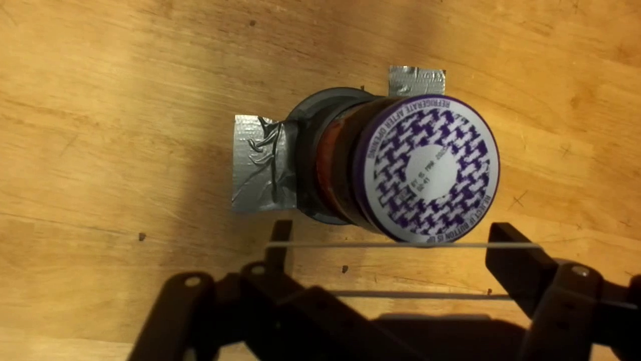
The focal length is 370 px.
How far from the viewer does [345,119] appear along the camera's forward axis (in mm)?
177

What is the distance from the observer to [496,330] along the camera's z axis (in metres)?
0.091

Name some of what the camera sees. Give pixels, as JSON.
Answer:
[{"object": "light rubber band", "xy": [345, 245]}]

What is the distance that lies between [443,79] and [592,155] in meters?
0.169

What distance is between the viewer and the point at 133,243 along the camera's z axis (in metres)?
0.259

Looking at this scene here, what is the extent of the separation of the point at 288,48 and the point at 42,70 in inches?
6.27

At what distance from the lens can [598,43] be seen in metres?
0.329

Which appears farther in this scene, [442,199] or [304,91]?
[304,91]

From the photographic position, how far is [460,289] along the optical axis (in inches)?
12.91

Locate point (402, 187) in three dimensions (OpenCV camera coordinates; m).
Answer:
(0.031, 0.002, 0.143)

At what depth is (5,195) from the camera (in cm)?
23.8

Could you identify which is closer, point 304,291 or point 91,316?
point 304,291

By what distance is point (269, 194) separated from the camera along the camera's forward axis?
0.903 feet

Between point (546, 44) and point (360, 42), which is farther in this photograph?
point (546, 44)

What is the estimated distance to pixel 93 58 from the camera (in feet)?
0.788

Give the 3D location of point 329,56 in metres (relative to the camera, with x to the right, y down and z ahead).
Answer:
(0.005, -0.094, 0.276)

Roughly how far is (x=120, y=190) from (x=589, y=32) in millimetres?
406

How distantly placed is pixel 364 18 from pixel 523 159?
18.6 centimetres
